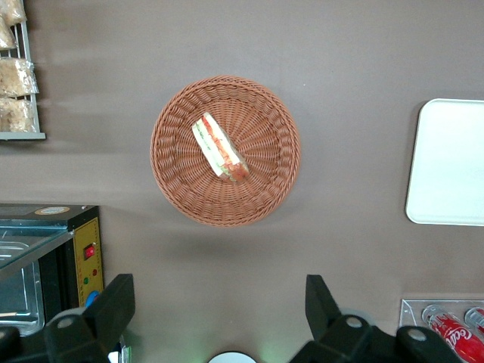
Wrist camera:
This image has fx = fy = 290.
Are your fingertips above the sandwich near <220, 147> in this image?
no
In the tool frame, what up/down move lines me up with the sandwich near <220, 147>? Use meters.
up 0.058 meters
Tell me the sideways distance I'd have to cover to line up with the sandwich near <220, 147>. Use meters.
left 0.027 meters
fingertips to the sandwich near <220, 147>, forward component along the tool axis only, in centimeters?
around 36.9 centimeters
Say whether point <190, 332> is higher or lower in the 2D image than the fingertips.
lower
